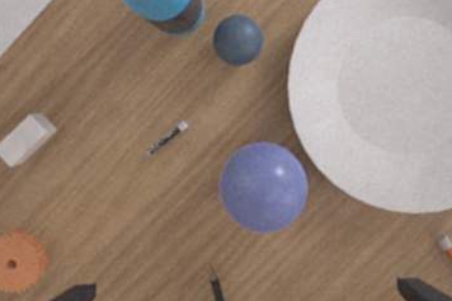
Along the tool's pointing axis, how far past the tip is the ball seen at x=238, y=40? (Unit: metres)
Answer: 0.139 metres
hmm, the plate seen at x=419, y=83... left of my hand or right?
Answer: right
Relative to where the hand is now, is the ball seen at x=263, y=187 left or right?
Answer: right
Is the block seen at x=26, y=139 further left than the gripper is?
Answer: yes
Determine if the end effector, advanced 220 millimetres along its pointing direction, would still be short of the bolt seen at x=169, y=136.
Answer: no
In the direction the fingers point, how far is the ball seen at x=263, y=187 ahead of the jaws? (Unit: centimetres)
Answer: 10.9 centimetres
